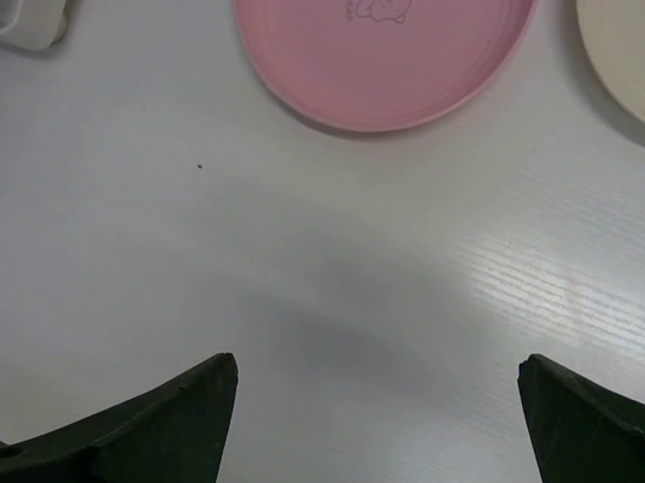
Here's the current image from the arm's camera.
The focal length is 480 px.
The arm's lateral step to align the jaws with the dish rack located at (x=31, y=24) is 0.237 meters left.
Along where the gripper points, the separation between its tips and the dish rack located at (x=31, y=24) is 0.274 meters.
